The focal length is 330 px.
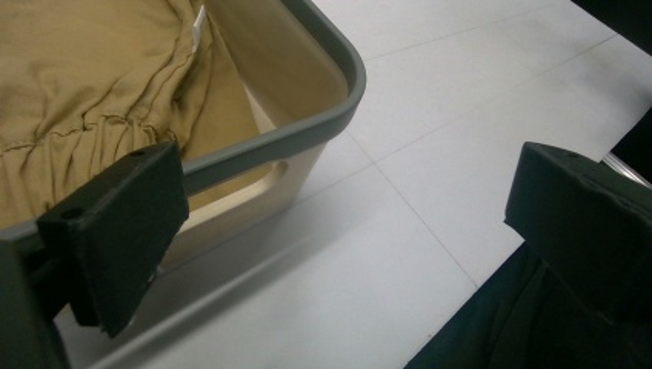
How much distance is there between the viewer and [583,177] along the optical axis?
6.8 cm

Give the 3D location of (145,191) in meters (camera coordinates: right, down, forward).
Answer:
(-0.038, 0.001, 0.070)

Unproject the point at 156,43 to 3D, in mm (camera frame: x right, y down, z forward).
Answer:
(-110, -91, 213)

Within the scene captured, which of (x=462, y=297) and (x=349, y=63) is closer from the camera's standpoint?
(x=349, y=63)

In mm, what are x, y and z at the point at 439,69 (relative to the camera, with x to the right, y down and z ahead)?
(112, -114, 331)

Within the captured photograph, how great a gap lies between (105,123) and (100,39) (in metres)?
0.090

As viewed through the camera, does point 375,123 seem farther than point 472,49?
No

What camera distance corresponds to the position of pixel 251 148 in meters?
0.111

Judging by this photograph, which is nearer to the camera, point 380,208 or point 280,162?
point 280,162

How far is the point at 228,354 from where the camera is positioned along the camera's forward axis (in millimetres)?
153

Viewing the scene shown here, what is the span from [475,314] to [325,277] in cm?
11.1

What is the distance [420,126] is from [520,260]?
0.414 feet

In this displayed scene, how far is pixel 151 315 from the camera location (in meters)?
0.153

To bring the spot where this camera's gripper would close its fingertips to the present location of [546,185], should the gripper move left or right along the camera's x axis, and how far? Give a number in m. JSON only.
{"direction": "right", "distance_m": 0.046}

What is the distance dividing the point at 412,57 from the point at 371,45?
44 mm

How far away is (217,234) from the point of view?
0.170m

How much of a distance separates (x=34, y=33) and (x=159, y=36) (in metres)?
0.063

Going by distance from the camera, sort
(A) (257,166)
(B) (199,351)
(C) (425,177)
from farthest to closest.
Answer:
1. (C) (425,177)
2. (B) (199,351)
3. (A) (257,166)

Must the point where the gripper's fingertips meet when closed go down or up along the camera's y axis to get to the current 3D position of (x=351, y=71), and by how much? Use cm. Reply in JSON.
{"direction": "up", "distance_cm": 4.7}

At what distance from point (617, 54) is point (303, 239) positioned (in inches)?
22.14

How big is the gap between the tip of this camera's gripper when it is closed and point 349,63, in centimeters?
6.8

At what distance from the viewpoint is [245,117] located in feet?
0.715

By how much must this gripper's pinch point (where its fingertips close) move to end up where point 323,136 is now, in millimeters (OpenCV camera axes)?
(-6, -15, 27)

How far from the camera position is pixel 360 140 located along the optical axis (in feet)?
0.820

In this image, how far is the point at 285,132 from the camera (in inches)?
4.67

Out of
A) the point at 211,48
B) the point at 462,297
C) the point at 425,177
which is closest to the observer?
the point at 462,297

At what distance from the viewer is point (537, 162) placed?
0.078m
